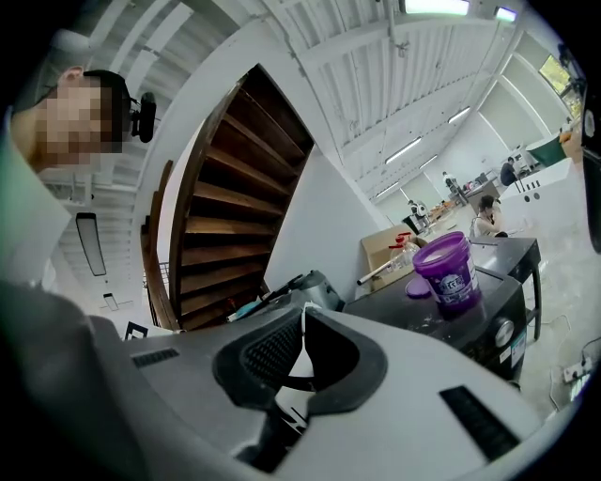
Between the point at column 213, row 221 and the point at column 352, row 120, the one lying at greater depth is the point at column 352, row 120.
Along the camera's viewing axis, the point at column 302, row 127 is 1.42 m out.
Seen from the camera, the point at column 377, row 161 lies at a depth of 3.22 m.
